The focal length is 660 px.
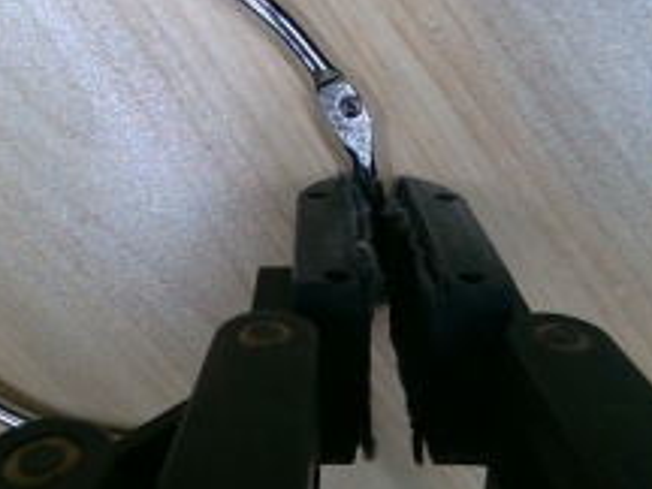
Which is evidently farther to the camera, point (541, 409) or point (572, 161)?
point (572, 161)

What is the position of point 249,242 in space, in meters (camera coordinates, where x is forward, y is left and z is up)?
(0.109, 0.013, 0.000)

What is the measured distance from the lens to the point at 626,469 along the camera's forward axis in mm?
53

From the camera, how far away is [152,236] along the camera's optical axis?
0.356 feet

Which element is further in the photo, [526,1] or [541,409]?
[526,1]

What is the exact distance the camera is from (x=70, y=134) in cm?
10.2

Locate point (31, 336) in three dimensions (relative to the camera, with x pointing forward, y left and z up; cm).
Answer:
(11.6, 5.2, -1.6)

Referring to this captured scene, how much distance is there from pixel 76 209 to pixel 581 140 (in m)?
0.082

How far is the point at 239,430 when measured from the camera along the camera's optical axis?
0.191 ft

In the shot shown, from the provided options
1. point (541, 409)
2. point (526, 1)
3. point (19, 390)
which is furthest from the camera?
point (19, 390)

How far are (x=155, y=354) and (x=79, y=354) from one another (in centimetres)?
1.3

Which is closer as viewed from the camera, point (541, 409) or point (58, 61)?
point (541, 409)

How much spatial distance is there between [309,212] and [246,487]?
0.042 m

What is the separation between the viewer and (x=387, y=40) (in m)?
0.098

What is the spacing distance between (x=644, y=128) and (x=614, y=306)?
0.031m

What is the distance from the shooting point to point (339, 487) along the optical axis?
0.422ft

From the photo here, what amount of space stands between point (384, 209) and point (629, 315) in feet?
0.163

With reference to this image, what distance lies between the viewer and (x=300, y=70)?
0.327ft

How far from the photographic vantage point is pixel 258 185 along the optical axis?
0.106 meters

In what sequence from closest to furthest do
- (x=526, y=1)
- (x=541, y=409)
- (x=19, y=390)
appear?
(x=541, y=409) < (x=526, y=1) < (x=19, y=390)

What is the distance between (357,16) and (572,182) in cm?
4.4

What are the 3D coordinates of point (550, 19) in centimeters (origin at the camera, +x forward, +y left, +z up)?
(9.7, -3.4, 3.4)

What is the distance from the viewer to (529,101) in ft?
0.333
